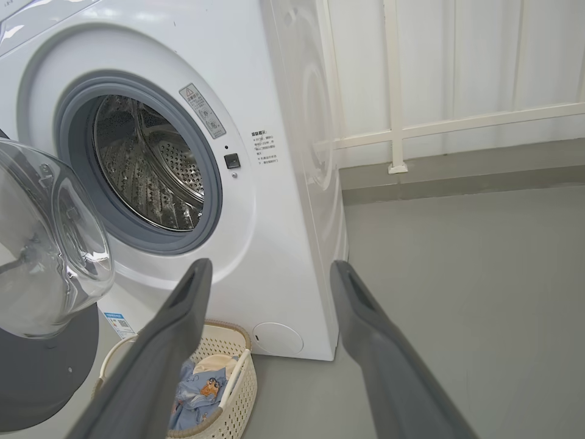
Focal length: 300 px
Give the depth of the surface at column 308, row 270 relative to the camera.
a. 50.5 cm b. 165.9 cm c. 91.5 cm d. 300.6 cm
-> a.
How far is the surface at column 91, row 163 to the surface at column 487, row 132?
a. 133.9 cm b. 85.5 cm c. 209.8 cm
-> a.
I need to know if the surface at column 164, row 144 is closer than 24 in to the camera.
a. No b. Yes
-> a.
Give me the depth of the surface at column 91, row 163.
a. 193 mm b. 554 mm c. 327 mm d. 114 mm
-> b.
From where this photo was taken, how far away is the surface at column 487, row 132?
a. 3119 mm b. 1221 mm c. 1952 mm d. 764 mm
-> b.
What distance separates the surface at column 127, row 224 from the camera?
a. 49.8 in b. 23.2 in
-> b.
